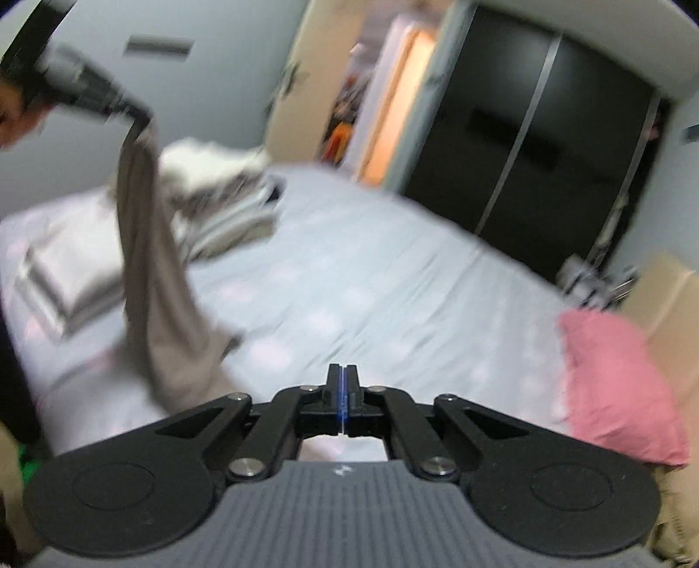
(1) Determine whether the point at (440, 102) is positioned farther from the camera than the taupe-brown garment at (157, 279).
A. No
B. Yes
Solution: B.
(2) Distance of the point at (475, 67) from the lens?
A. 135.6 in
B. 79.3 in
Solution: B.
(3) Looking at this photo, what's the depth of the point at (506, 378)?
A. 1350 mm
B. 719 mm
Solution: B.
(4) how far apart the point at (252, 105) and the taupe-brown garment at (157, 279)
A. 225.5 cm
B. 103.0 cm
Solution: A.
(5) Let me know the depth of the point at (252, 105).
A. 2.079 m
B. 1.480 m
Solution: A.
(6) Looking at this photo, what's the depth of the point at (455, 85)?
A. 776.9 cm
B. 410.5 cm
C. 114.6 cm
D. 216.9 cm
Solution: D.
